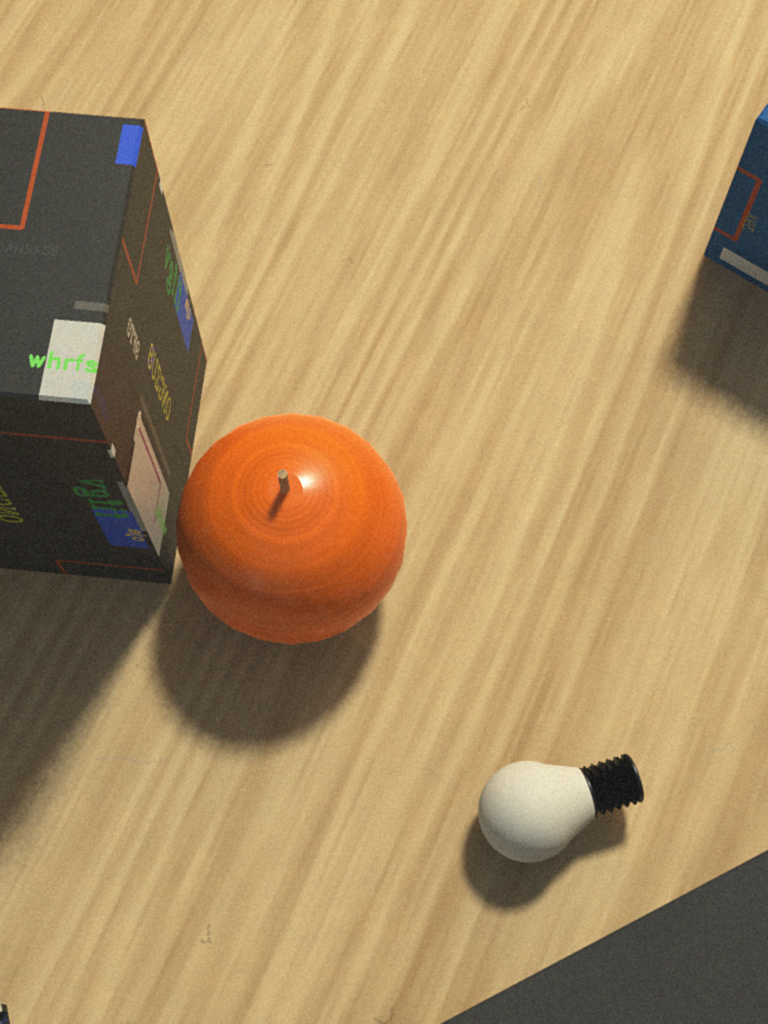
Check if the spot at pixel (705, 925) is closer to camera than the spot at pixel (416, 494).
yes
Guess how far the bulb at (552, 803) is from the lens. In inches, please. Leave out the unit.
14.6
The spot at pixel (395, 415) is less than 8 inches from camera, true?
no
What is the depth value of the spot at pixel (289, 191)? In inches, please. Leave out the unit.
18.4
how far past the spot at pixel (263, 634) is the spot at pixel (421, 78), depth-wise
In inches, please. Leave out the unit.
4.0
